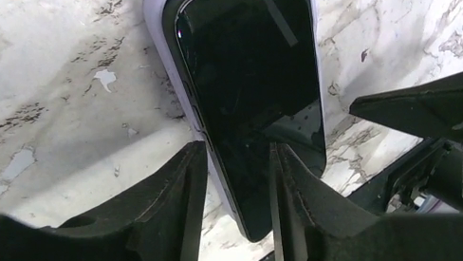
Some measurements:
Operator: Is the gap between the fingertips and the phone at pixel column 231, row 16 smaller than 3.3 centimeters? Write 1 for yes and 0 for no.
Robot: 0
